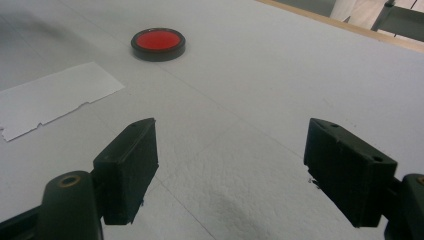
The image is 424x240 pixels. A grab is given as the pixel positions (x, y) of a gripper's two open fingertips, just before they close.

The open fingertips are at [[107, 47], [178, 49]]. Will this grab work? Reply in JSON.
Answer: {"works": false, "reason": "finger_hits_object"}

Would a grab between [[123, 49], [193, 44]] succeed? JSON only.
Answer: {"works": true}

